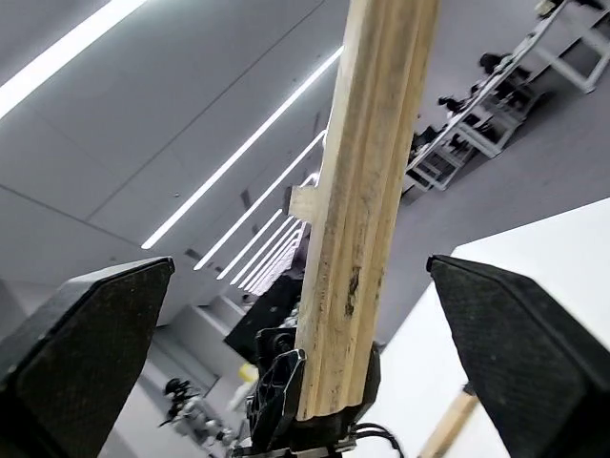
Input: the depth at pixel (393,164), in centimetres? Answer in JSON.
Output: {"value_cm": 12.7}
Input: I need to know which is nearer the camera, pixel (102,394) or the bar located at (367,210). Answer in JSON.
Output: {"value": "pixel (102,394)"}
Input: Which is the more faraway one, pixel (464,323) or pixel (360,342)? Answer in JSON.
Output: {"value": "pixel (360,342)"}
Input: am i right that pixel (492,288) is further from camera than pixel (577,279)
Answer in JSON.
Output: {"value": false}
